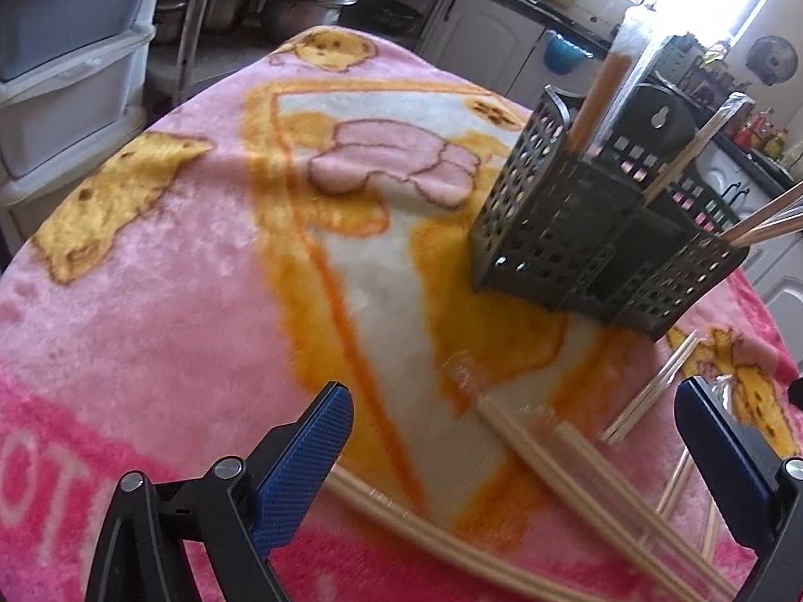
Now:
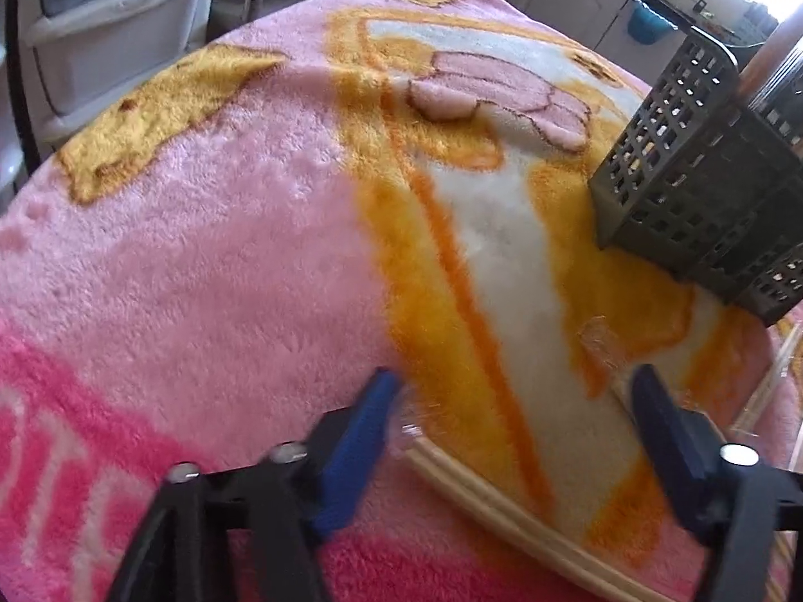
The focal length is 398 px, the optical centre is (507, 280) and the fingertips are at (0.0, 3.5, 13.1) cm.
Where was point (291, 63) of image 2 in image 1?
[213, 151]
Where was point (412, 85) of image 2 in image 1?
[312, 165]
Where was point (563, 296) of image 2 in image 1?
[434, 338]
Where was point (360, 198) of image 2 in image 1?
[271, 272]
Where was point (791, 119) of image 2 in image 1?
[659, 150]
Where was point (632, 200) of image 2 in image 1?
[493, 249]
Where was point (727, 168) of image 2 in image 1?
[574, 213]
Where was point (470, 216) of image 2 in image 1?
[358, 279]
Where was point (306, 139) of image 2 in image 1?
[229, 223]
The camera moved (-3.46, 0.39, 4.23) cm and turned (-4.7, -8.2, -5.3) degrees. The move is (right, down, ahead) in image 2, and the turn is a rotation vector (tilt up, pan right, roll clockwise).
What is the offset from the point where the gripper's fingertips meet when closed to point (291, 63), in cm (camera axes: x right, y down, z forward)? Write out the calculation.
Match in image 1: (213, 151)
Lens distortion: too large to triangulate
Depth ~ 18.1 cm
Right of the camera ~ -12.6 cm
Down from the camera ~ -12.7 cm
Offset = (right, down, depth) - fingertips = (-12.6, -12.7, 18.1) - (0.0, 3.5, 13.1) = (-12.6, -16.2, 5.0) cm
Between the fingers? no
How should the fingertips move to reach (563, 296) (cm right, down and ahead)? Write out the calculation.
Match in image 1: (434, 338)
Lens distortion: small
Without the rotation = (434, 338) rotated by (4.7, 8.2, 5.3) degrees = (489, 300)
Parallax in x = 489 - 563 = -74 px
Pixels from centre = 489 - 507 = -18 px
Depth = (focal length * move right - pixels from centre * move ahead) / parallax = (398 * (-3.46) - (-18) * 4.23) / (-74) = (-1377.08 - (-76.14)) / (-74) = -1300.94 / (-74) = 17.6 cm
Right of the camera = (x - centre x) * depth / focal length = (563 - 507) * 17.6 / 398 = 2.5 cm
Down from the camera = (y - centre y) * depth / focal length = (296 - 280) * 17.6 / 398 = 0.7 cm
Offset = (right, down, depth) - fingertips = (2.5, 0.7, 17.6) - (0.0, 3.5, 13.1) = (2.5, -2.8, 4.5) cm
Between the fingers? no
